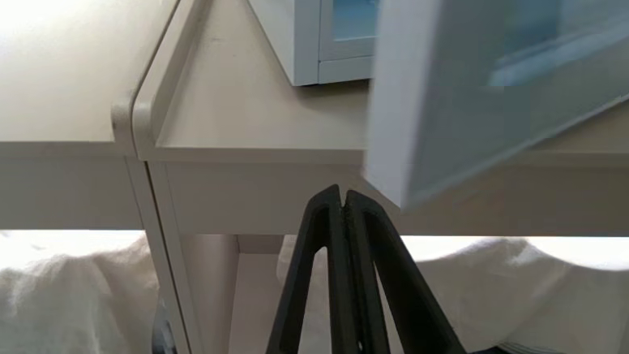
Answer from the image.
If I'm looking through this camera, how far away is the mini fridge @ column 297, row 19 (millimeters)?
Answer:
429
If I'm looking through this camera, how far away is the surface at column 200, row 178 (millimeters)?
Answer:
438
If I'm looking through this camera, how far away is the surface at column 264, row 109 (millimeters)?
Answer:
463
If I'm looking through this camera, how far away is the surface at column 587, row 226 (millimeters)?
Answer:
485
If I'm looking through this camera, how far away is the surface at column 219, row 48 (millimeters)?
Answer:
552
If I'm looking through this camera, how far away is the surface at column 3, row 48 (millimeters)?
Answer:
538
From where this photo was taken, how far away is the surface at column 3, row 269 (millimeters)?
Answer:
694
